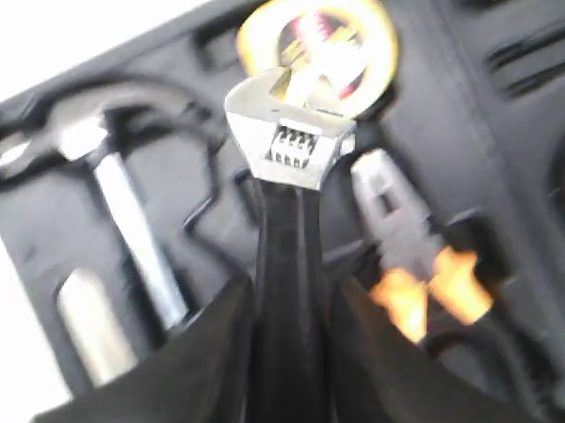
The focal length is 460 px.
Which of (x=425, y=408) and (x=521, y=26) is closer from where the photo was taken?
(x=425, y=408)

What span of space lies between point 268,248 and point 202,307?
0.11 m

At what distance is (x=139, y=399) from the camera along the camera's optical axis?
0.205 ft

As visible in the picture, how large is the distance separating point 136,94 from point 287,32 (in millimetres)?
72

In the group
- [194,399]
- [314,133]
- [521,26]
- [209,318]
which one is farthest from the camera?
[521,26]

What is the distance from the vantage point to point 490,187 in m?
0.19

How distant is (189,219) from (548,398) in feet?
0.56

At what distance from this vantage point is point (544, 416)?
20.4cm

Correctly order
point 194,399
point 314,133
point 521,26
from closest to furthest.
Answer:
point 194,399 < point 314,133 < point 521,26

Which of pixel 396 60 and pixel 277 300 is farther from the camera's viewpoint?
pixel 396 60

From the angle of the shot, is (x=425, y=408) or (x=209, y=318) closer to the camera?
(x=425, y=408)

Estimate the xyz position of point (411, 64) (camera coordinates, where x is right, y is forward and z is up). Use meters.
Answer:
(0.053, 0.191, 0.061)

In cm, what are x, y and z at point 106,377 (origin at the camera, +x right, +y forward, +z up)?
(-8.1, 21.9, -7.7)

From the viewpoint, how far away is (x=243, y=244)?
0.688 ft

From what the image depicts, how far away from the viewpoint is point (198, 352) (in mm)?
79

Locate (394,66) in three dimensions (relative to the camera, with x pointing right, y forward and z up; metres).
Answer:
(0.045, 0.188, 0.059)

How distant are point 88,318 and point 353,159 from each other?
0.468 feet

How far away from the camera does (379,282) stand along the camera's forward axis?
210 millimetres

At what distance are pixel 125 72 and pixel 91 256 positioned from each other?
0.275 feet

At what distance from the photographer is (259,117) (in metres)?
0.13

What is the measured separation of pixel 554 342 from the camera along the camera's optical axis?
0.20 m

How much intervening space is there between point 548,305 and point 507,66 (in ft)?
0.33

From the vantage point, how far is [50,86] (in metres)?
0.21
